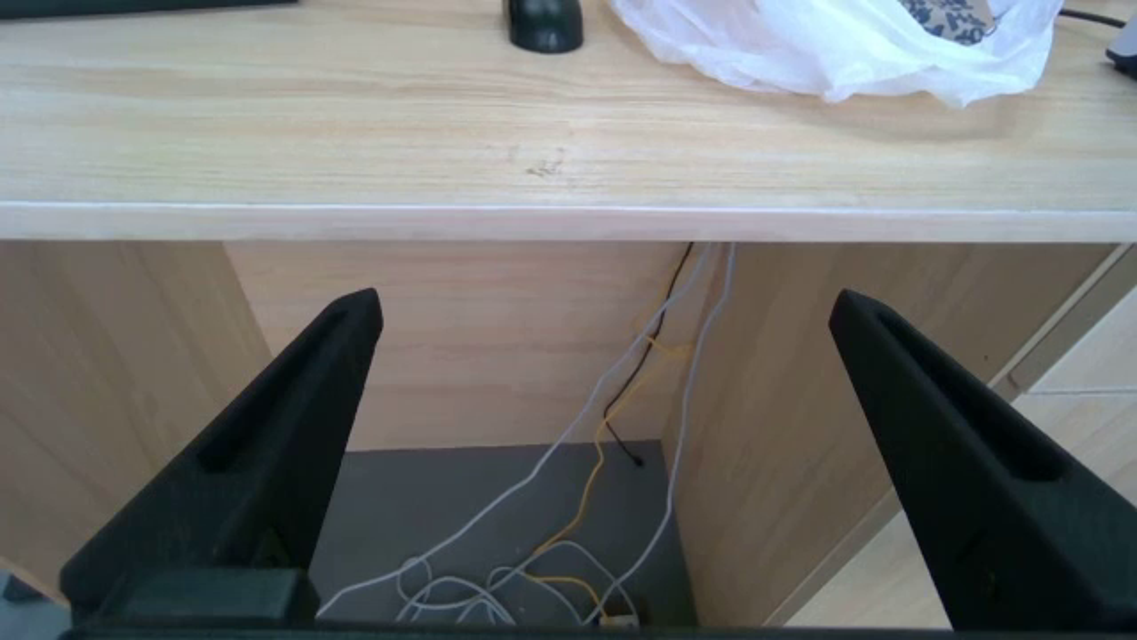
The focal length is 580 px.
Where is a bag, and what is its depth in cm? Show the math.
Position in the image: (830, 50)
Opposite edges: (654, 53), (1047, 53)
Size in the image = 1047 − 654 = 393 px
Real size ≈ 23.0 cm
Depth = focal length × real size / size in the image = 580 × 23.0 / 393 = 33.9 cm
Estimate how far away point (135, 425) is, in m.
0.646
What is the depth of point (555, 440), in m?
1.231
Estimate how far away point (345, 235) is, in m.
0.258
